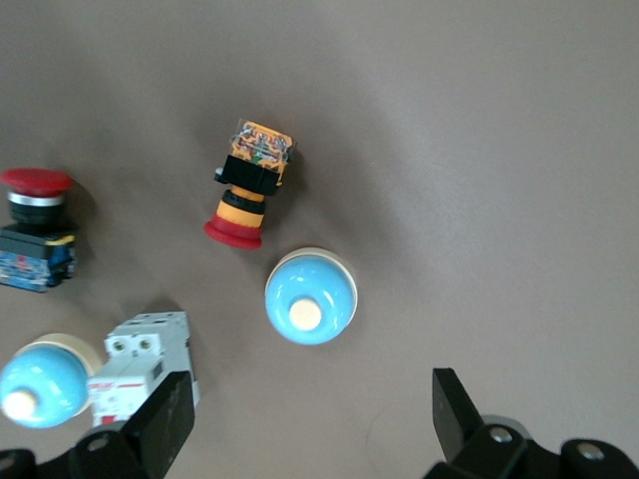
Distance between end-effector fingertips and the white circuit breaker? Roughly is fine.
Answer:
15 centimetres
